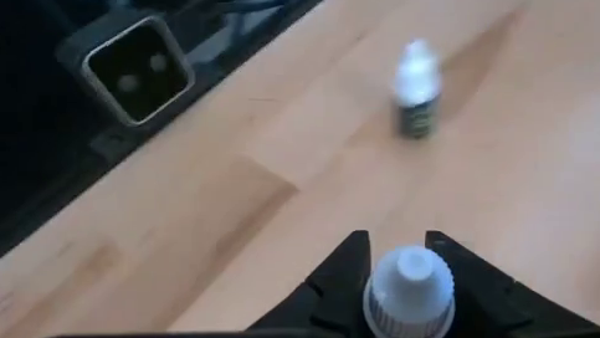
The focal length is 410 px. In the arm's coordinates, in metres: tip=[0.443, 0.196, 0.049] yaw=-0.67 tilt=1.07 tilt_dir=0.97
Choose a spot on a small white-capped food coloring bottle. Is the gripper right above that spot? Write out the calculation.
Small white-capped food coloring bottle: pixel (410, 297)
Spot straight below the gripper: (407, 320)
Offset right in the picture ≈ 0.002 m
Offset up in the picture ≈ -0.027 m, after correcting for the viewing angle (in raw pixels, the point is above the landing spot)
Picture right, in the arm's axes = (cos(yaw), sin(yaw)) = (cos(-0.67), sin(-0.67)) = (0.784, -0.621)
Picture up, in the arm's axes = (-sin(yaw), cos(yaw)) = (0.621, 0.784)
Move = offset right × picture right + offset up × picture up = 0.002 × (0.784, -0.621) + (-0.027) × (0.621, 0.784) = (-0.015, -0.022) m
Target = tip + move = (0.443, 0.196) + (-0.015, -0.022) = (0.428, 0.174) m
Length of the move = √((-0.015)² + (-0.022)²) = 0.027 m
Lined up (within 0.02 m)? 0.027 ≥ 0.02, so no
